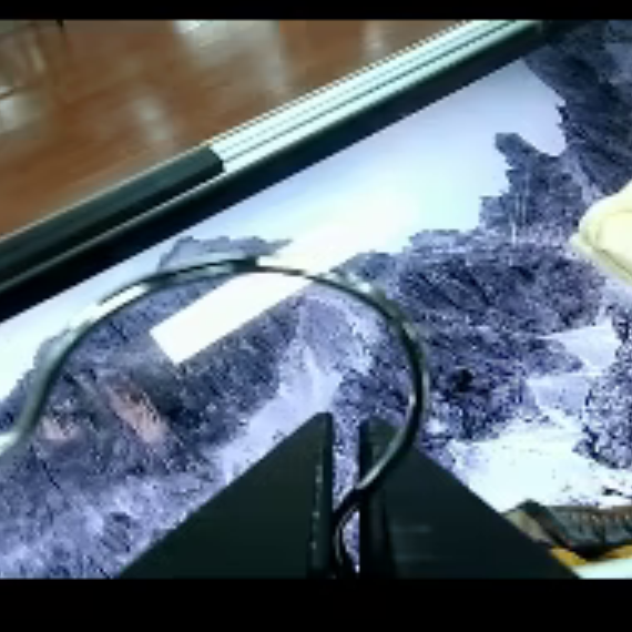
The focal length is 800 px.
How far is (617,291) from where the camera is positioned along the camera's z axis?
0.70 meters

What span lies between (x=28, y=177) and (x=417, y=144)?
1472 mm

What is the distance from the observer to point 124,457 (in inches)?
25.40

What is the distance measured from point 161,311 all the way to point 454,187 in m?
0.32

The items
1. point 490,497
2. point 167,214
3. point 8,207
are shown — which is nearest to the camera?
point 490,497

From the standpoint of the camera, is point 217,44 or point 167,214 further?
point 217,44

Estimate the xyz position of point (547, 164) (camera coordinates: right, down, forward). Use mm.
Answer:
(241, -158, 833)

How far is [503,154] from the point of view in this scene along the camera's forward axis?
2.799 feet

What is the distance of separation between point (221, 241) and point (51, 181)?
4.553 feet

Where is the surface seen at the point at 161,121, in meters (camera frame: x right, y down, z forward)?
(-0.421, -0.530, 2.165)

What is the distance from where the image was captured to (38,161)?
6.938 feet

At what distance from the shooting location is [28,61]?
249.3 centimetres

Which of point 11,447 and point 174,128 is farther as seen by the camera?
point 174,128

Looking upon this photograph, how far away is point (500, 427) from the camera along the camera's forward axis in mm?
623

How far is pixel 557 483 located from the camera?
585 mm

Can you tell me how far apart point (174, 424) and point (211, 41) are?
2020mm

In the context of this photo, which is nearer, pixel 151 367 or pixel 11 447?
pixel 11 447

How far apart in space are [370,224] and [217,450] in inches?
11.44

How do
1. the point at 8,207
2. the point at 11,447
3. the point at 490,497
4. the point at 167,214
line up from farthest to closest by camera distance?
the point at 8,207
the point at 167,214
the point at 490,497
the point at 11,447

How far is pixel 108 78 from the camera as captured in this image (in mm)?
2362

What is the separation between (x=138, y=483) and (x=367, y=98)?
0.55 metres

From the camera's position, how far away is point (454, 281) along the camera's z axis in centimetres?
73.5

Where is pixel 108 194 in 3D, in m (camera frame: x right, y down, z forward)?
(-0.227, -0.133, 0.871)
